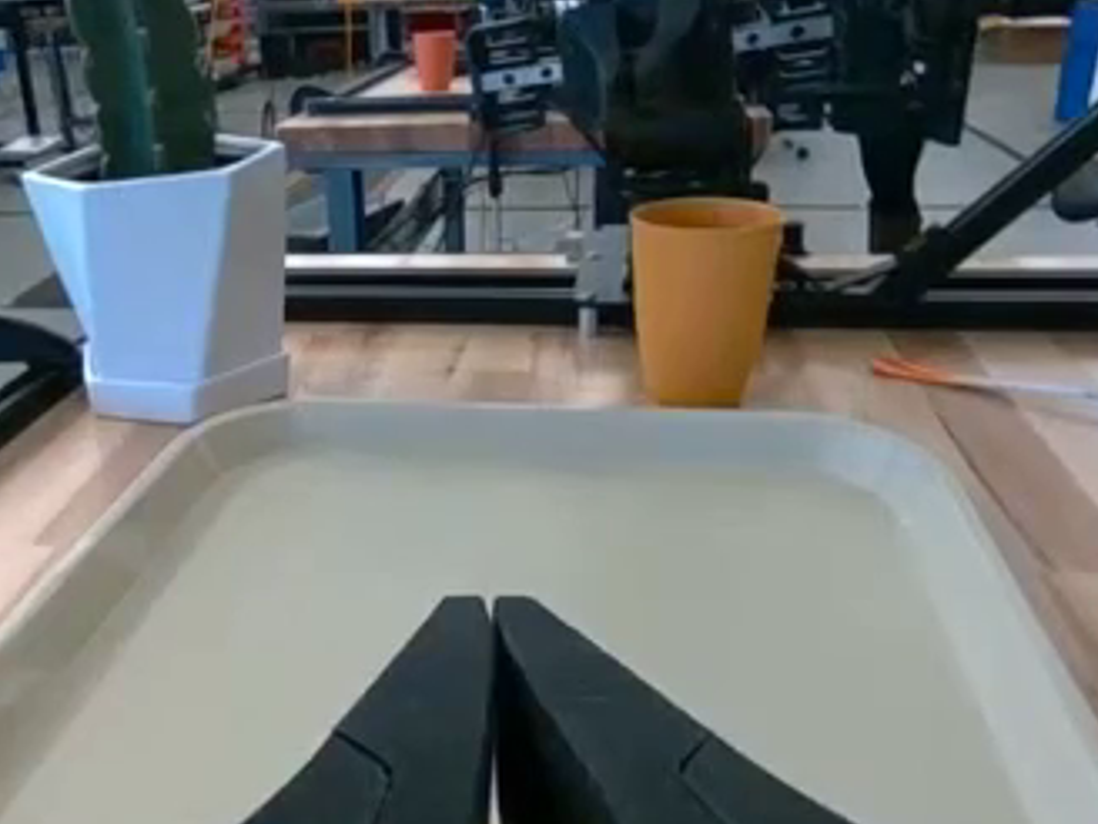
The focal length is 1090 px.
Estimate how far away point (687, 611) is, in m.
0.416
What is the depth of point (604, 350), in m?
0.693
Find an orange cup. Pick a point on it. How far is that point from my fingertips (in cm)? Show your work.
Where the fingertips would meet: pixel (499, 651), depth ~ 11.0 cm
Orange cup: pixel (701, 236), depth ~ 55.1 cm
Ahead = object depth - fingertip depth = 55.1 - 11.0 = 44.1 cm
Right of the fingertips ~ 14.4 cm
Down from the fingertips ~ -13.4 cm
Distance = sqrt(ahead**2 + right**2 + down**2) = sqrt(44.1**2 + 14.4**2 + (-13.4)**2) = 48.3 cm
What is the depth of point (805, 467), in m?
0.516
